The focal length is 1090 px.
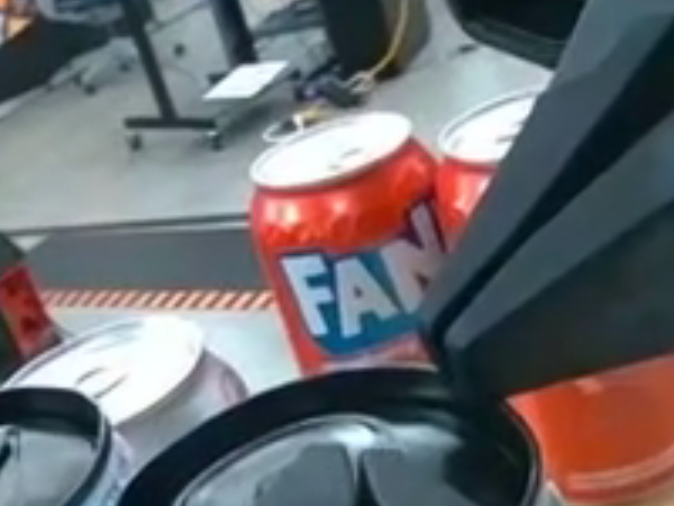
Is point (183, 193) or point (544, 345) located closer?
point (544, 345)

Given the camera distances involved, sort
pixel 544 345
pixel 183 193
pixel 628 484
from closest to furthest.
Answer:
1. pixel 544 345
2. pixel 628 484
3. pixel 183 193

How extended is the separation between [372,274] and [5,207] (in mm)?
4050

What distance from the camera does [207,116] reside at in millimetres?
4202

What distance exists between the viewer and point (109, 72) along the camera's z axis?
522.8cm

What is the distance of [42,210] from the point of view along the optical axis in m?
3.993

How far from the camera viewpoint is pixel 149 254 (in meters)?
3.306

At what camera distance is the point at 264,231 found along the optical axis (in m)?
0.341

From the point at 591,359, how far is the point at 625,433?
0.211 meters

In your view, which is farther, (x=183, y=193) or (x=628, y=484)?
(x=183, y=193)

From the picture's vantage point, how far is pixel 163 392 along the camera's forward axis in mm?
236

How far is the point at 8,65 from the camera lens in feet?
16.823

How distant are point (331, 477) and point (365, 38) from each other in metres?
4.346

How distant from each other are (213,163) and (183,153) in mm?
288

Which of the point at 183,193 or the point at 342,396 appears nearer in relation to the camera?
the point at 342,396

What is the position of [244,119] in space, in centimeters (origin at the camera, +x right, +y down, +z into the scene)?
(-36.9, -51.3, 425.5)

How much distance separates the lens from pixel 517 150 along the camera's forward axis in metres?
0.142

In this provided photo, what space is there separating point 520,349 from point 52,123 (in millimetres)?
5135

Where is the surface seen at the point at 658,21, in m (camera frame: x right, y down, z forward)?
(0.040, -0.029, 0.143)

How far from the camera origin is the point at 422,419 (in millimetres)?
138

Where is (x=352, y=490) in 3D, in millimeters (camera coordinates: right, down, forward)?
(1, 20, 93)

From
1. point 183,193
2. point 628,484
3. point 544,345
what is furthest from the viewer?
point 183,193

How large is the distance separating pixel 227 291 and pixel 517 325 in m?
2.805
